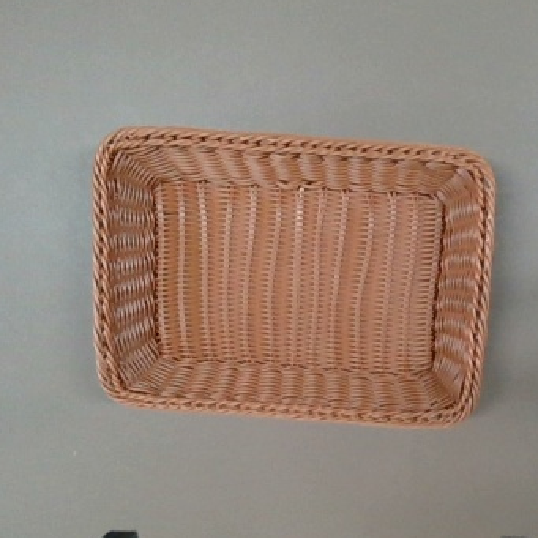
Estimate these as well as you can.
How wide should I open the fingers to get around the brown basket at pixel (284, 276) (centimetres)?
24.3cm

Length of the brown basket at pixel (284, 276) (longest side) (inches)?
13.5in

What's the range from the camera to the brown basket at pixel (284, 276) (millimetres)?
588mm

